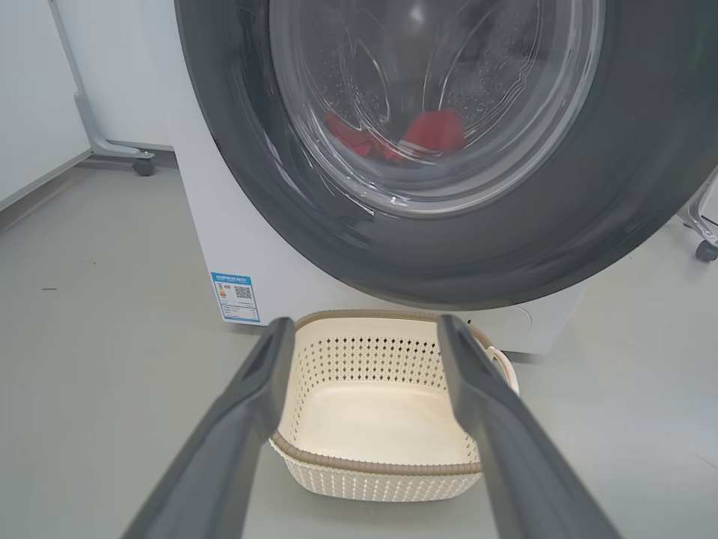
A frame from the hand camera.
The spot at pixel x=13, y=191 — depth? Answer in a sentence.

The spot at pixel x=13, y=191 is at a depth of 0.860 meters.

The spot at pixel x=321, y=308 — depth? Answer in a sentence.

The spot at pixel x=321, y=308 is at a depth of 0.576 meters.

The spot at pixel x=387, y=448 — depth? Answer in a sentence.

The spot at pixel x=387, y=448 is at a depth of 0.481 meters.

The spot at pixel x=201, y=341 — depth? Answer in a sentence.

The spot at pixel x=201, y=341 is at a depth of 0.616 meters.

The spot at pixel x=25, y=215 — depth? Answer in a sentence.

The spot at pixel x=25, y=215 is at a depth of 0.899 meters.

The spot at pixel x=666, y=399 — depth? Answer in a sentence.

The spot at pixel x=666, y=399 is at a depth of 0.579 meters.

